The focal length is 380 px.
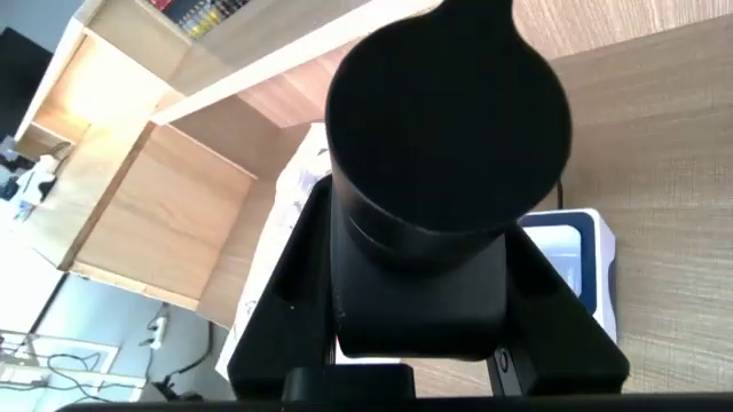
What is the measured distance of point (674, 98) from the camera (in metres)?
0.370

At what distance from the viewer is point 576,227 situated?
307mm

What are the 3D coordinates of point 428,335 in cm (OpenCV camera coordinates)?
(1.3, 2.8, 7.8)

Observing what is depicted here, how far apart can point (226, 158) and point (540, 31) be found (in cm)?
67.2

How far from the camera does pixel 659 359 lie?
0.289 m

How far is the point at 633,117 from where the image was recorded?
0.387 m

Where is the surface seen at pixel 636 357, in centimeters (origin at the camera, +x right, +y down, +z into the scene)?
(22.0, 12.5, 29.8)

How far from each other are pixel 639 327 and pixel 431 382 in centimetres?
20.2

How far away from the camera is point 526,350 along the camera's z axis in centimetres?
7.2

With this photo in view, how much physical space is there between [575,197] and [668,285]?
0.117 m

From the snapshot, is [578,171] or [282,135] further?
[282,135]

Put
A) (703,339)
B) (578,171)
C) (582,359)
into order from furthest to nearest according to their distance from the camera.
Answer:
(578,171), (703,339), (582,359)

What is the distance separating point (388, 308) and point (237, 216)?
84.9cm

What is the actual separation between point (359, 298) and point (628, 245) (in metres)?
0.360

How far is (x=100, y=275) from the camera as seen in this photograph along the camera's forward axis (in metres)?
0.688

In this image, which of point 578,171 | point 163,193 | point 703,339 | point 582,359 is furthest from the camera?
point 163,193

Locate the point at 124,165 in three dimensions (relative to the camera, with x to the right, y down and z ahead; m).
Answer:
(-0.469, -0.075, 0.711)

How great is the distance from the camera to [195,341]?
191.8 cm

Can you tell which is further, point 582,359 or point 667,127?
point 667,127

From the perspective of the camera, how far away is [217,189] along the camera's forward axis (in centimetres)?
84.4

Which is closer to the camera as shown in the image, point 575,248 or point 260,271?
point 575,248

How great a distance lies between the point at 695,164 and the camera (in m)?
0.333

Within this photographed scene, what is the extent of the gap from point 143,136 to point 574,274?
77.7 cm
